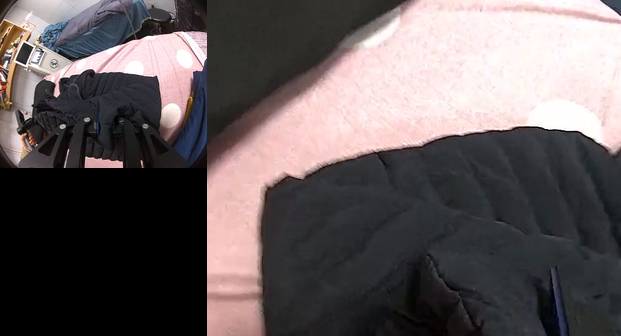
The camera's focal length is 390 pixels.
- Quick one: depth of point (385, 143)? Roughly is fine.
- About 27 cm.
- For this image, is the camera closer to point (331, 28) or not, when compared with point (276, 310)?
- nope
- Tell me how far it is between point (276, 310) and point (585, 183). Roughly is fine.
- About 20 cm apart.
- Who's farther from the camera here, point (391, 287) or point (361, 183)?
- Probably point (361, 183).
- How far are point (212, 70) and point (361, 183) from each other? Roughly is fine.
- Estimated: 12 cm.
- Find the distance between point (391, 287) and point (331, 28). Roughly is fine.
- It comes to 18 cm.
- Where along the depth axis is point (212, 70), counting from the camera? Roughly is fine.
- 21 cm.
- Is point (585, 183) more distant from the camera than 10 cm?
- yep
